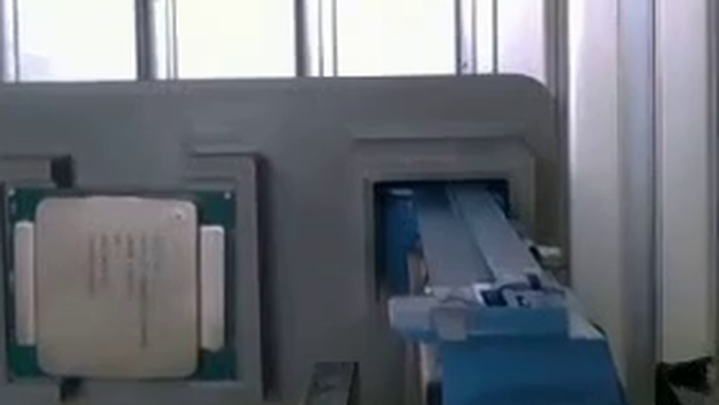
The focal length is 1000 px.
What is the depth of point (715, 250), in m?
0.248
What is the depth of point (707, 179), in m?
0.247
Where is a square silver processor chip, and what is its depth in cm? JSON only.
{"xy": [113, 255], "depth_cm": 22.6}
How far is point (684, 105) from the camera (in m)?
0.247
